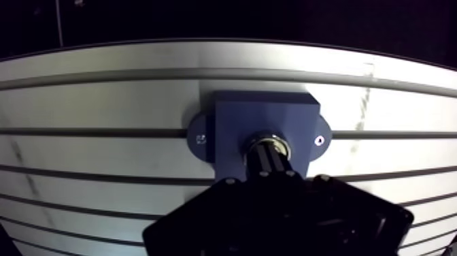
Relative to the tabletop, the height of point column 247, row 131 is 26 mm.
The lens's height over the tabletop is 192 mm.
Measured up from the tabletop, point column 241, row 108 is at 26 mm.
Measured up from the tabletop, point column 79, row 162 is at 0 mm.
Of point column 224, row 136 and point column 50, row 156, point column 224, row 136 is higher.
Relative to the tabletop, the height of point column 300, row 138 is 27 mm.
